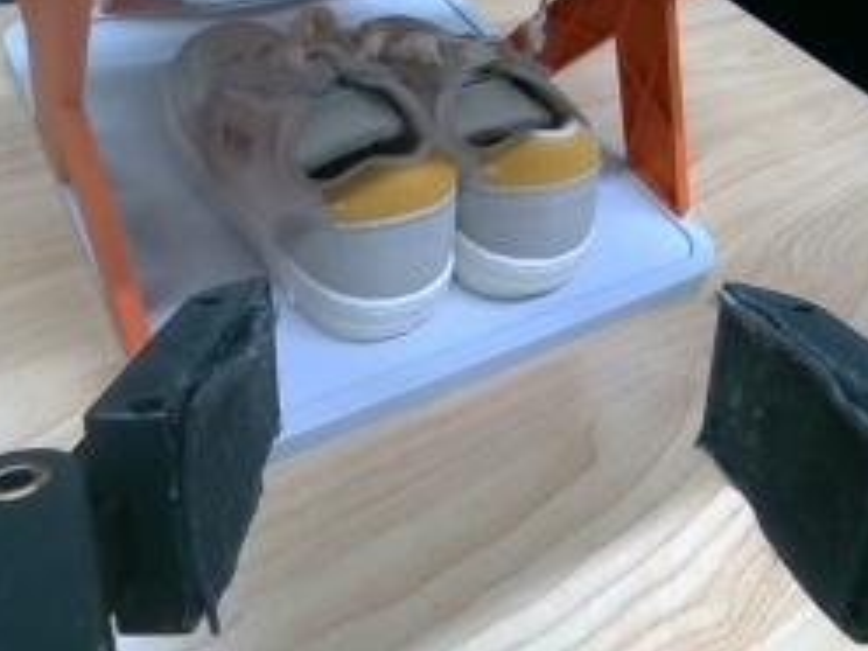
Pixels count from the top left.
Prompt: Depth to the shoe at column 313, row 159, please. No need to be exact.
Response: 26 cm

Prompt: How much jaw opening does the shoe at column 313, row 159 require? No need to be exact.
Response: 8 cm

